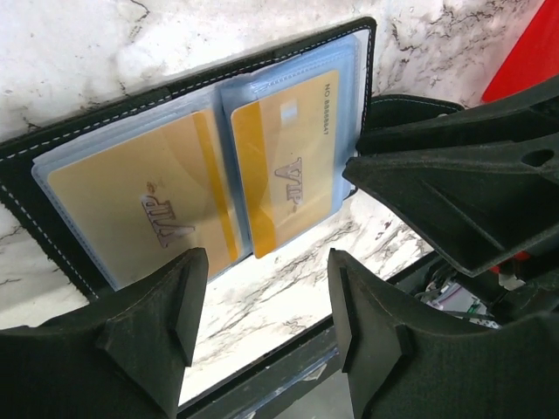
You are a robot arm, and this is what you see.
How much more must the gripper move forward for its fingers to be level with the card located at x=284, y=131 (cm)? 3.6 centimetres.
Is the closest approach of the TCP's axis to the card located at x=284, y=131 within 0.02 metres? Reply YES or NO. NO.
